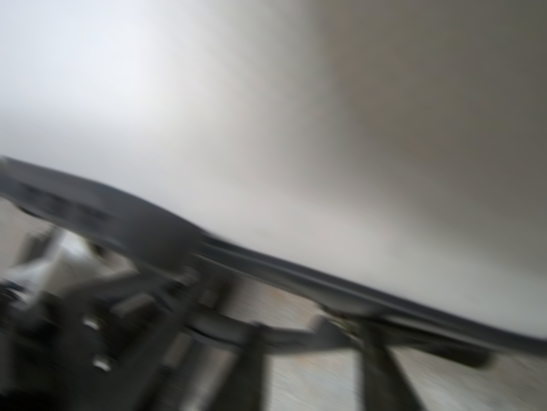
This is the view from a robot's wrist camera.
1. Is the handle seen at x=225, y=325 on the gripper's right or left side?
For the handle seen at x=225, y=325, it's left.
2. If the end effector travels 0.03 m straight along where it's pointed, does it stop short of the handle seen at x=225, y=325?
Yes.
